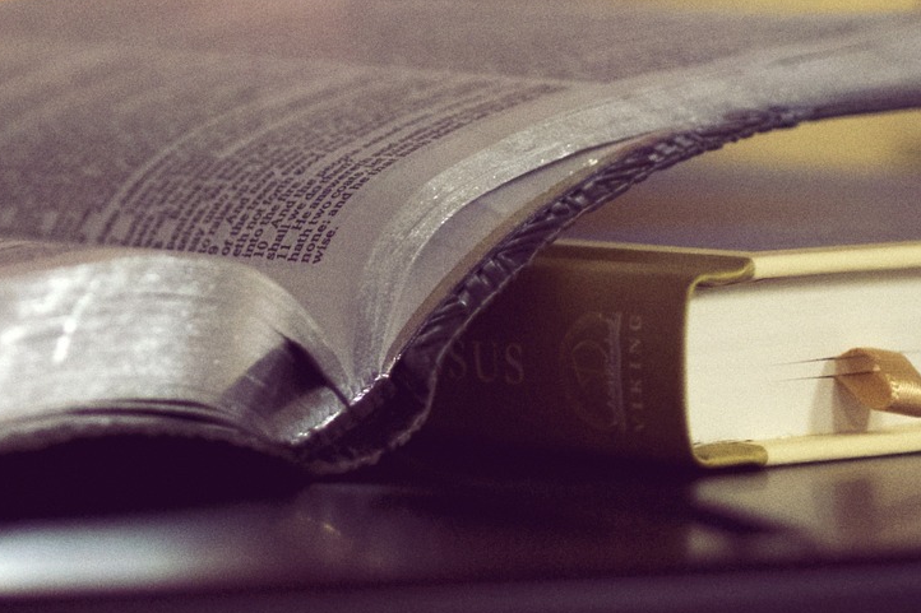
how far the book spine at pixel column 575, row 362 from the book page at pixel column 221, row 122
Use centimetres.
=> 5.3
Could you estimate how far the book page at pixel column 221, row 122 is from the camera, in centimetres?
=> 41.0
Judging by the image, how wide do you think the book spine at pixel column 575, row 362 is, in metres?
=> 0.027
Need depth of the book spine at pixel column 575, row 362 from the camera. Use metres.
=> 0.378
